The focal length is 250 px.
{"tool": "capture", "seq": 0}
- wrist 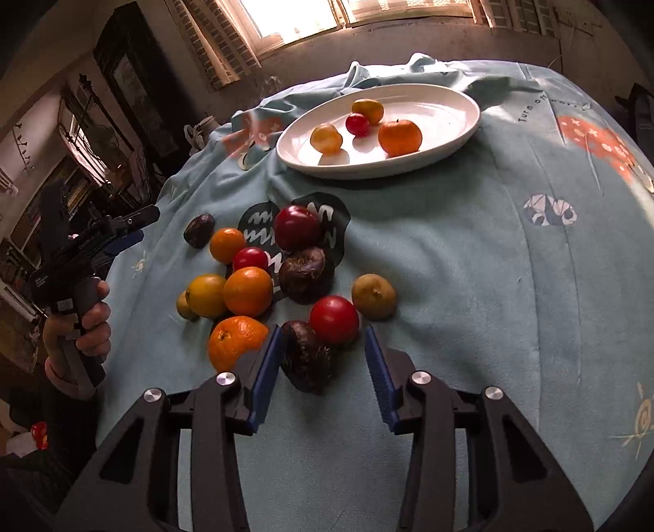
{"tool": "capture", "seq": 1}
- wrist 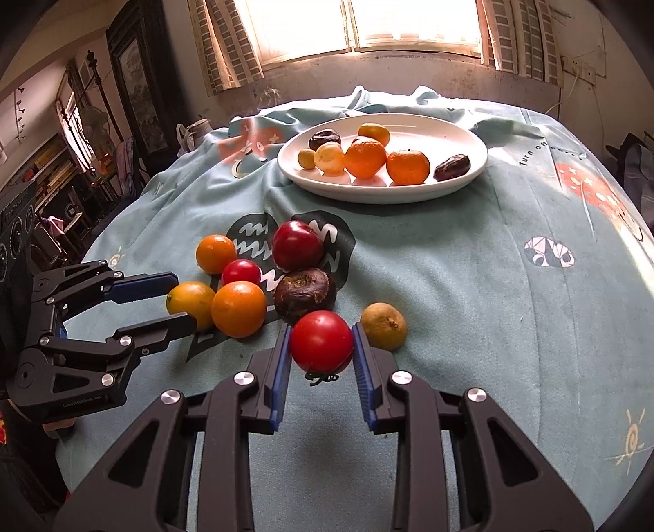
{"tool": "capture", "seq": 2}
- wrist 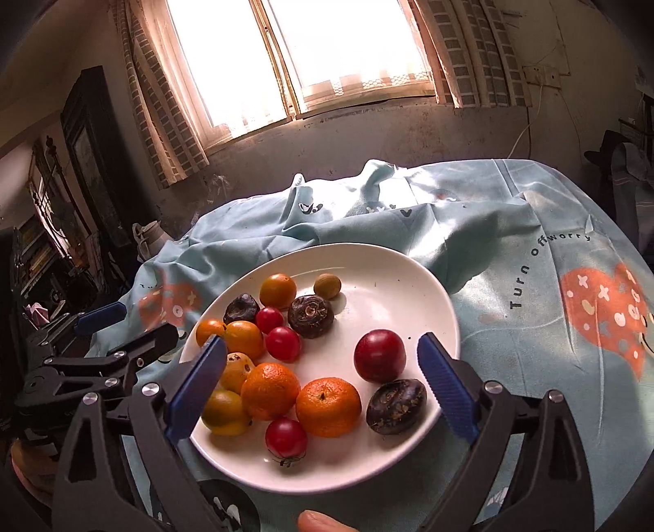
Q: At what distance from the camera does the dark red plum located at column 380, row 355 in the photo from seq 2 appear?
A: From where the picture was taken, the dark red plum located at column 380, row 355 in the photo from seq 2 is about 15.9 cm away.
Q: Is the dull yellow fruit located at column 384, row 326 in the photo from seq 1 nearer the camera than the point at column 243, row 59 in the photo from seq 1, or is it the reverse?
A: Looking at the dull yellow fruit located at column 384, row 326 in the photo from seq 1 and the point at column 243, row 59 in the photo from seq 1, the camera sits closer to the dull yellow fruit located at column 384, row 326 in the photo from seq 1.
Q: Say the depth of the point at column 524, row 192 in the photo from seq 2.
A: The point at column 524, row 192 in the photo from seq 2 lies at roughly 26.6 cm from the camera.
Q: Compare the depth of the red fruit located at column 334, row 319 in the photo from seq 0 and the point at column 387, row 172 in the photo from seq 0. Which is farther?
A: From the camera's viewpoint, the farther of the red fruit located at column 334, row 319 in the photo from seq 0 and the point at column 387, row 172 in the photo from seq 0 is the point at column 387, row 172 in the photo from seq 0.
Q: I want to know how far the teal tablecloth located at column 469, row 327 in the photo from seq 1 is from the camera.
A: The distance from the camera to the teal tablecloth located at column 469, row 327 in the photo from seq 1 is 12.6 cm.
